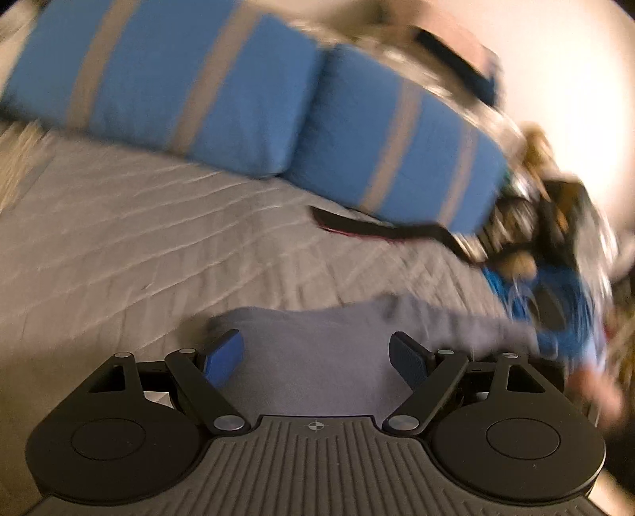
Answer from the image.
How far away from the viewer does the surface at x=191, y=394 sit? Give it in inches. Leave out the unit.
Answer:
2.7
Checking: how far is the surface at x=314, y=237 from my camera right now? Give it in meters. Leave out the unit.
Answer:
0.485
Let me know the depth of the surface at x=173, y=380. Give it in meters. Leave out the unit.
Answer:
0.080
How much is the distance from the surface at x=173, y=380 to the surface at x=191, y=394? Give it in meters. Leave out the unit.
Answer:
0.016
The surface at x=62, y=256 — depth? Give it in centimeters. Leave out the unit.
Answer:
23.0
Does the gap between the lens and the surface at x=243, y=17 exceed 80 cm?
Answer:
no
